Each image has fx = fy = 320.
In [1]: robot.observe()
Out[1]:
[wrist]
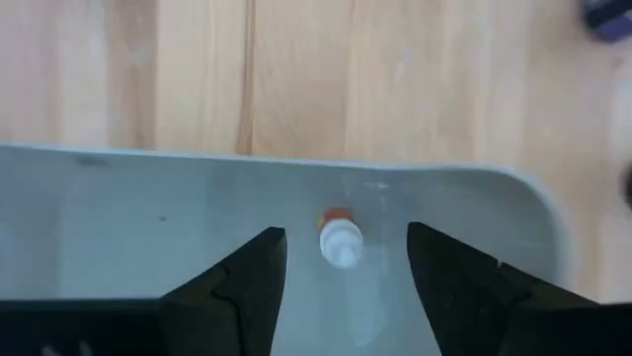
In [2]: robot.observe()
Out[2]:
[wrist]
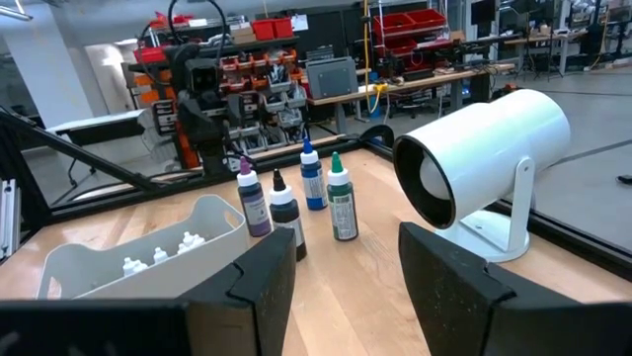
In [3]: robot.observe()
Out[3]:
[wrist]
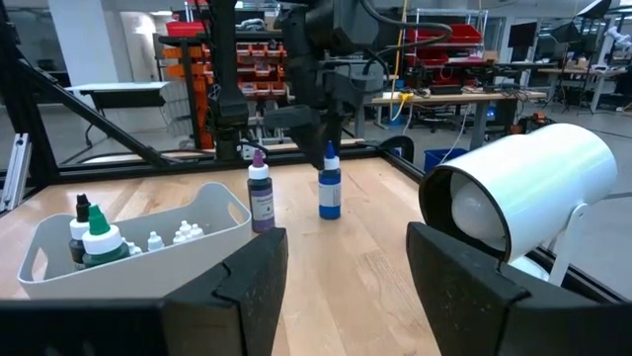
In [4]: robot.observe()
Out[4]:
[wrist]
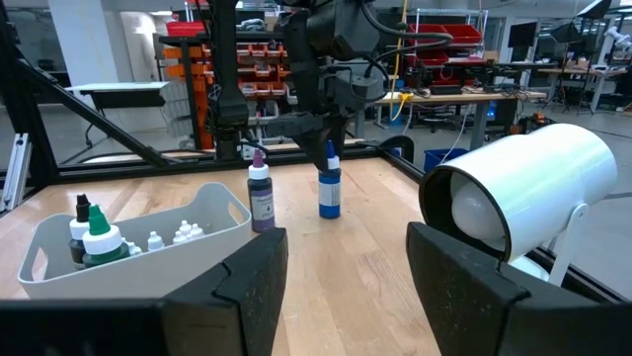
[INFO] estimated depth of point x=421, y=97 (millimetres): 2384
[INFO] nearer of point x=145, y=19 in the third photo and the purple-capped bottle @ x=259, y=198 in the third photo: purple-capped bottle @ x=259, y=198 in the third photo
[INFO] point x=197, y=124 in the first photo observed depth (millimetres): 155
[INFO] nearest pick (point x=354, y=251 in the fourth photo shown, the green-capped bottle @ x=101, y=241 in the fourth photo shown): green-capped bottle @ x=101, y=241 in the fourth photo shown
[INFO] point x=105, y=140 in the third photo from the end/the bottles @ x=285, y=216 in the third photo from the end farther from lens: point x=105, y=140 in the third photo from the end
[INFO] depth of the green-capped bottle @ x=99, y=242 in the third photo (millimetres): 267
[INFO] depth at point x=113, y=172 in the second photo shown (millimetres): 641
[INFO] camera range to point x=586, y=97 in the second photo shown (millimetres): 3777
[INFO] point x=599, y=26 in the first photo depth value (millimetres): 156
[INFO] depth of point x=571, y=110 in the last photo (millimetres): 4489
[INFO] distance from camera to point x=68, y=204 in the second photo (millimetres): 667
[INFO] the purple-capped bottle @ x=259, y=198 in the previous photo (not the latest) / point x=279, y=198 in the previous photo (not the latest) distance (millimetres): 117
